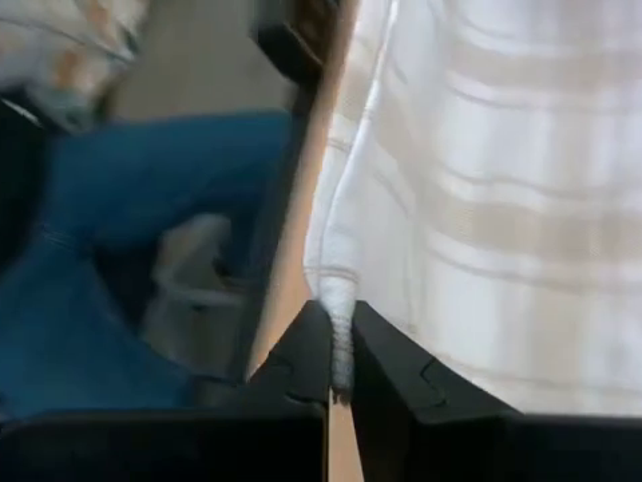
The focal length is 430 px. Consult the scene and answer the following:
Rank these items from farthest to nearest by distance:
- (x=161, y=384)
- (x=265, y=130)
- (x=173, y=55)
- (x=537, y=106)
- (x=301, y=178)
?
(x=173, y=55) > (x=265, y=130) > (x=161, y=384) > (x=301, y=178) > (x=537, y=106)

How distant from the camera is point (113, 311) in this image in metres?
0.584

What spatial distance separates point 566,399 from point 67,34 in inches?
82.57

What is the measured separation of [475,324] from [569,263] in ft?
0.148

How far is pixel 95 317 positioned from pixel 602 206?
0.586m

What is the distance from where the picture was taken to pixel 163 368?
1.776ft

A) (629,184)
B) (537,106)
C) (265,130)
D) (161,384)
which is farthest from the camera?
(265,130)

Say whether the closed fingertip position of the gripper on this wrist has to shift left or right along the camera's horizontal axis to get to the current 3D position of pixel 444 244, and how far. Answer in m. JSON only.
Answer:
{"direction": "right", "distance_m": 0.046}

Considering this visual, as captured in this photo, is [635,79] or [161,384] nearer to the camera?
[635,79]

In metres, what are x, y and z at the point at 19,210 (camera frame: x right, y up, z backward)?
(-0.468, 0.047, -0.646)

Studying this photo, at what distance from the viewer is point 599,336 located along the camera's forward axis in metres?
0.165

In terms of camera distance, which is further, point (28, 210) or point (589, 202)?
point (28, 210)

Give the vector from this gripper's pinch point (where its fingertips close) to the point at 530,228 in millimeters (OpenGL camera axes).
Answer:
(82, 24, -76)

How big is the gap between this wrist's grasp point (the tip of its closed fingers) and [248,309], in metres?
0.146

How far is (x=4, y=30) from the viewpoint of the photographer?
1536mm

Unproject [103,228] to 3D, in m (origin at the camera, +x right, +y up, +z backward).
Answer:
(-0.351, 0.020, -0.680)

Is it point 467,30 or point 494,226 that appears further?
point 467,30

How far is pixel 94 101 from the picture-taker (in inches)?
69.97

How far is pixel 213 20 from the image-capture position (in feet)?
5.367

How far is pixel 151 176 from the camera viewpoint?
66.1 cm

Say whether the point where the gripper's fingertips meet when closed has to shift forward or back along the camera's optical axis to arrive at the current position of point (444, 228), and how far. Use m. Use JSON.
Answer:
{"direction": "forward", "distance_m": 0.077}

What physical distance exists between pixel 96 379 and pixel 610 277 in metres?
0.545

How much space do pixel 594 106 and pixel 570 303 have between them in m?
0.089

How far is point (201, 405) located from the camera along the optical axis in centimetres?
23.2

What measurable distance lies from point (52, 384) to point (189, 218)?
0.986ft

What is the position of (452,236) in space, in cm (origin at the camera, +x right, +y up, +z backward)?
(5.5, 0.2, -18.6)

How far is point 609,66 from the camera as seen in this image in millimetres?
197
